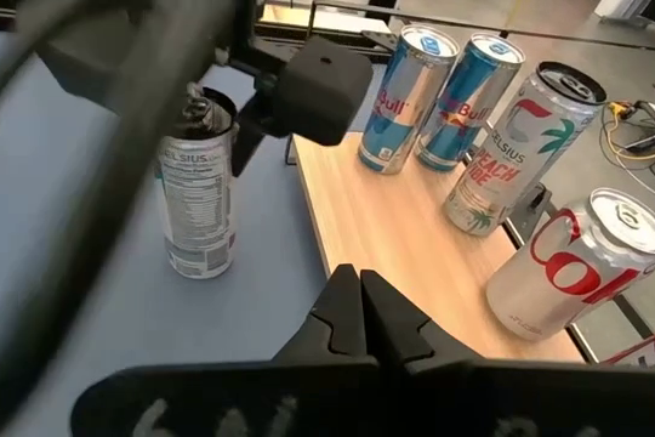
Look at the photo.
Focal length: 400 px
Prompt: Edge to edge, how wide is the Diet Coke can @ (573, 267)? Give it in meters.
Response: 0.064 m

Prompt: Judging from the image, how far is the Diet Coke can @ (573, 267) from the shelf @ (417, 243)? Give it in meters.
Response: 0.136 m

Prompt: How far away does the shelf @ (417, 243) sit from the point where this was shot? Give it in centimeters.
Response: 37.0 cm

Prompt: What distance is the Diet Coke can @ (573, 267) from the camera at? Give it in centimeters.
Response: 25.6 cm

